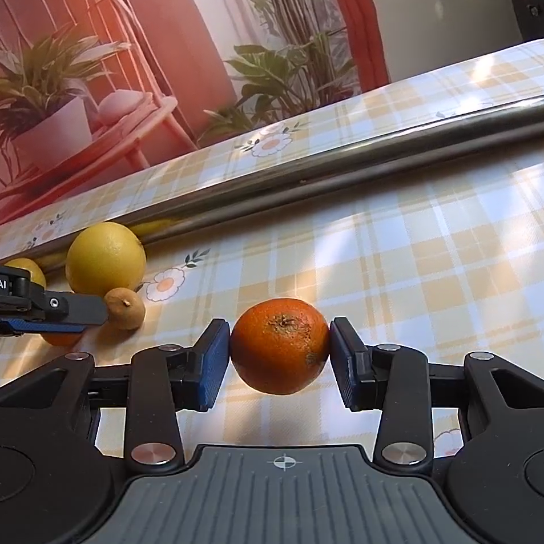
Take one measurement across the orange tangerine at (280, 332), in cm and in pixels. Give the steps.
True size ≈ 3.2 cm
Endpoints: (280, 298), (280, 395)
Size in the image = 395 − 298 = 97 px
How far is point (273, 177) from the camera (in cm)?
28.3
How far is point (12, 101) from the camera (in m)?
0.568
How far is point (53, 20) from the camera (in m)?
0.548
